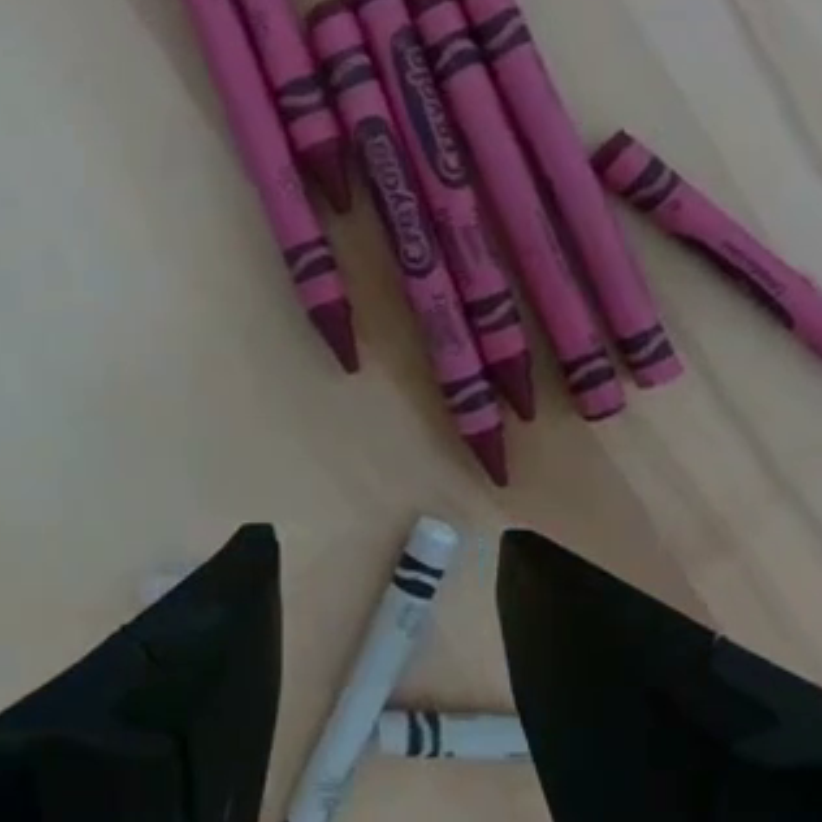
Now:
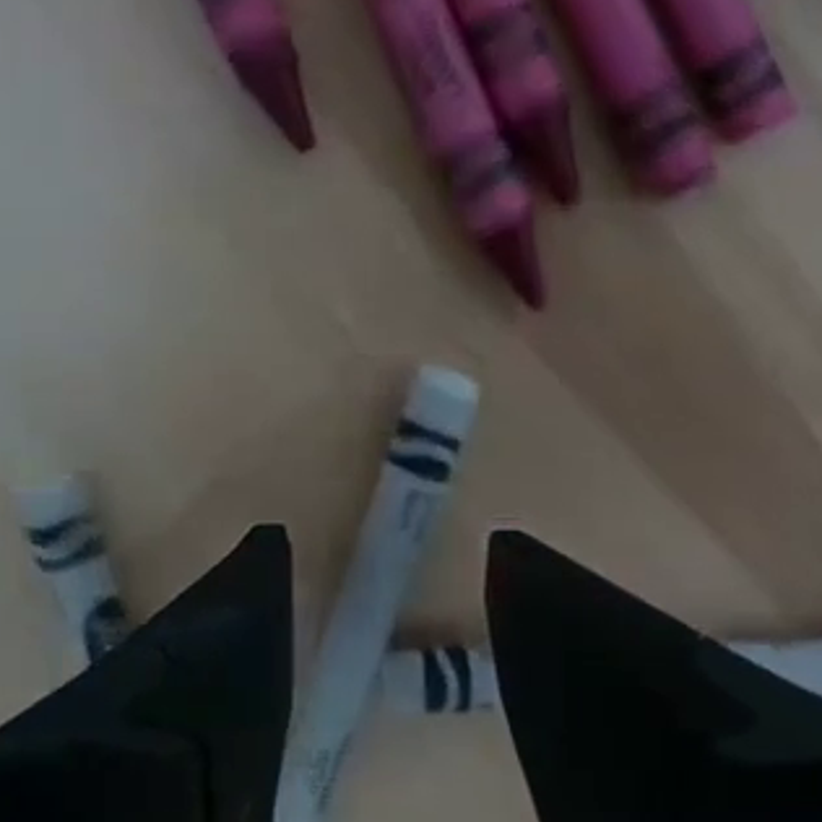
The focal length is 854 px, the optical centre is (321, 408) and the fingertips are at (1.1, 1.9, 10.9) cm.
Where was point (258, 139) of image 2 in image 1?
[321, 366]
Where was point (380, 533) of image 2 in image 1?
[383, 630]
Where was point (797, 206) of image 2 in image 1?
[684, 430]
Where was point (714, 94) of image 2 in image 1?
[628, 357]
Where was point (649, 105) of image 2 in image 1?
[585, 361]
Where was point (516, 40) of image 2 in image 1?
[498, 315]
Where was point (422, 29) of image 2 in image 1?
[437, 307]
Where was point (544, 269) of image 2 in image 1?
[510, 461]
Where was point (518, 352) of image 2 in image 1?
[491, 515]
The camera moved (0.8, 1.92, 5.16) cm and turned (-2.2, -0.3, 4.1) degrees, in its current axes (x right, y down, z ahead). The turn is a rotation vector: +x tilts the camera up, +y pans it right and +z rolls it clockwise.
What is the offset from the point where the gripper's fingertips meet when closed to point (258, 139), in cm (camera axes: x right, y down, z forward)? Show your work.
In image 1: (321, 366)
Lens distortion: small
Without the rotation = (321, 366) rotated by (2.2, 0.3, -4.1) degrees = (321, 333)
Parallax in y = 333 − 139 = 194 px
Pixels from centre = 333 − 408 = -75 px
Depth = (focal length × move down − pixels from centre × move ahead) ÷ parallax = (854 × 1.92 − (-75) × 5.16) ÷ 194 = (1639.68 − (-387)) ÷ 194 = 2026.68 ÷ 194 = 10.4 cm
Right of the camera = (x − centre x) × depth ÷ focal length = (258 − 321) × 10.4 ÷ 854 = -0.8 cm
Down from the camera = (y − centre y) × depth ÷ focal length = (139 − 408) × 10.4 ÷ 854 = -3.3 cm
From the fingertips = (right, down, depth) − fingertips = (-0.8, -3.3, 10.4) − (1.1, 1.9, 10.9) = (-1.9, -5.2, -0.5) cm
Between the fingers? no
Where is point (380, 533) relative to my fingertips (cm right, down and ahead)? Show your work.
In image 1: (383, 630)
Lens distortion: small
Without the rotation = (383, 630) rotated by (2.2, 0.3, -4.1) degrees = (401, 590)
Parallax in y = 590 − 533 = 57 px
Pixels from centre = 590 − 408 = 182 px
Depth = (focal length × move down − pixels from centre × move ahead) ÷ parallax = (854 × 1.92 − 182 × 5.16) ÷ 57 = (1639.68 − 939.12) ÷ 57 = 700.56 ÷ 57 = 12.3 cm
Right of the camera = (x − centre x) × depth ÷ focal length = (380 − 321) × 12.3 ÷ 854 = 0.8 cm
Down from the camera = (y − centre y) × depth ÷ focal length = (533 − 408) × 12.3 ÷ 854 = 1.8 cm
From the fingertips = (right, down, depth) − fingertips = (0.8, 1.8, 12.3) − (1.1, 1.9, 10.9) = (-0.3, -0.1, 1.4) cm
Between the fingers? maybe
